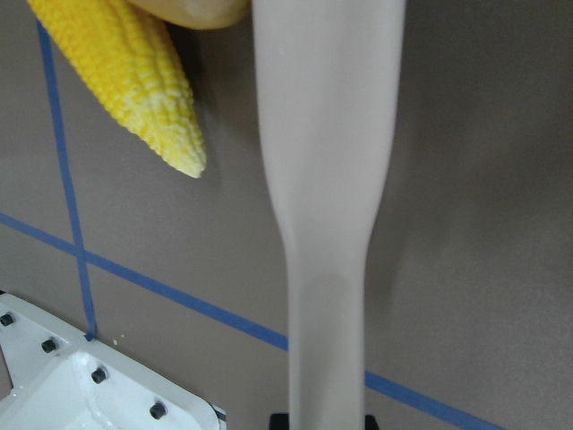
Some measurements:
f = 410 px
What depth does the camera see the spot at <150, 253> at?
26.2 centimetres
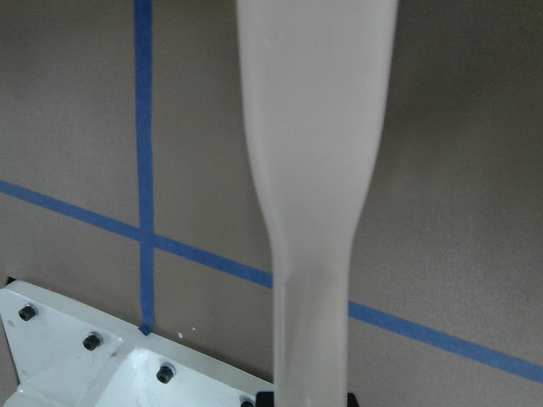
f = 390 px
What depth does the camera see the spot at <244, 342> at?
24.8 centimetres
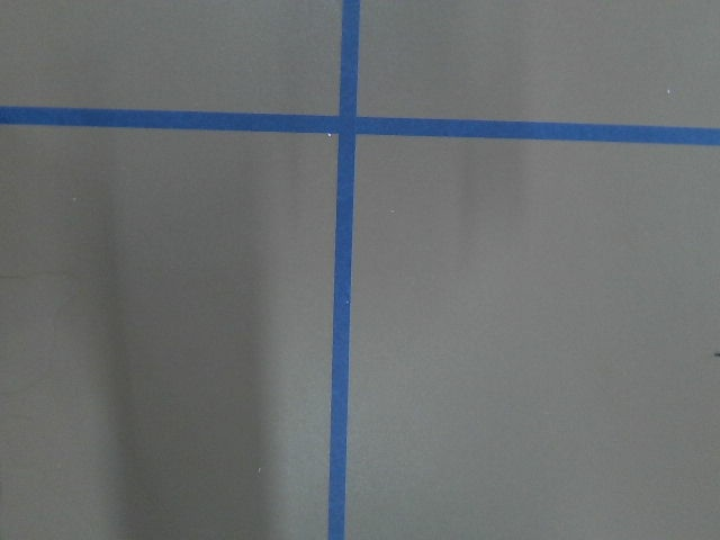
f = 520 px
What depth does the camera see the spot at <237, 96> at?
29.6 centimetres
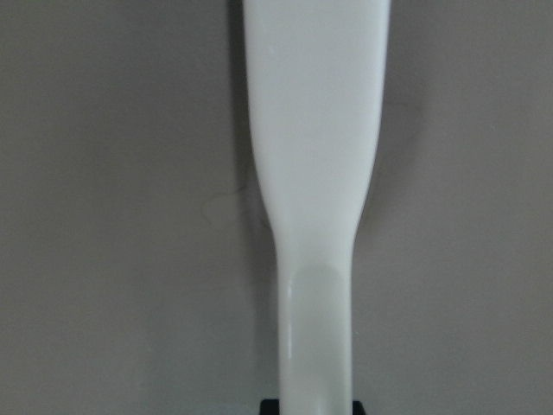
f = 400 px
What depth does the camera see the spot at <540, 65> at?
17.3 centimetres
